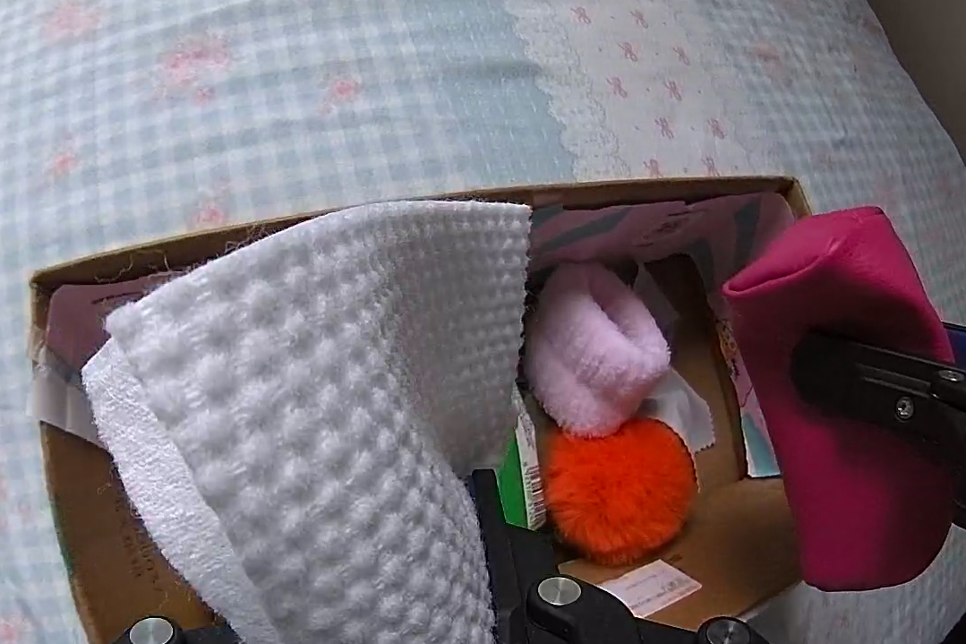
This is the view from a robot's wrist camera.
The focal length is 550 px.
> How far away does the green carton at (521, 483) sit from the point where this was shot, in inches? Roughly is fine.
9 in.
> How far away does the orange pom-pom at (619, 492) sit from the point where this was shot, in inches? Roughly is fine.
9 in.
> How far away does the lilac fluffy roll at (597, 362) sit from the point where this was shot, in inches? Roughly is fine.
9 in.
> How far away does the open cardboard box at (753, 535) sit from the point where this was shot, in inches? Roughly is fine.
9 in.
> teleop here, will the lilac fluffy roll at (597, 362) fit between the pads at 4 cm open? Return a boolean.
False
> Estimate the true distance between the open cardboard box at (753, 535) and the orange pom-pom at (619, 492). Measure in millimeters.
75 mm.
